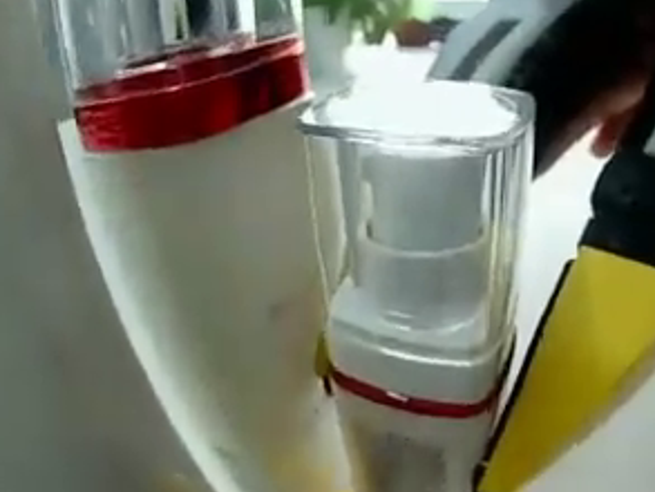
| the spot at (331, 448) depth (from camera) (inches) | 4.6 |
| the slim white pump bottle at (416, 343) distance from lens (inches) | 2.6 |
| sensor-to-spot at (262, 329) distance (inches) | 3.6 |
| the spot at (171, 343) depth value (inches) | 3.5 |
